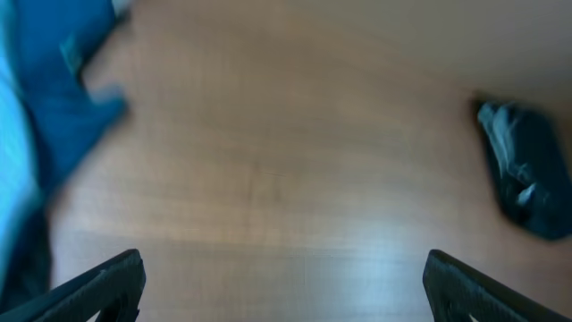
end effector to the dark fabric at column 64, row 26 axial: 24.7 cm
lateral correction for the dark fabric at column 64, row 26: left
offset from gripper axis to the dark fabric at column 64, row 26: 22.3 cm left, 6.8 cm up
